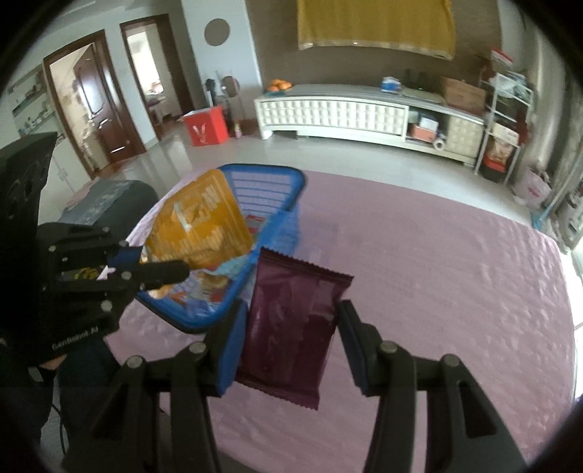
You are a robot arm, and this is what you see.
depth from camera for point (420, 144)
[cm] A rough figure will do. 129
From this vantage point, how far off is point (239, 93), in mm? 1740
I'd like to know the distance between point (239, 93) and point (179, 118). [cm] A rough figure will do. 210
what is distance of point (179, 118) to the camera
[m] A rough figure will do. 3.05
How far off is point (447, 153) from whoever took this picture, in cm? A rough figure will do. 122
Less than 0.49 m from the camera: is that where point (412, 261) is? Yes.
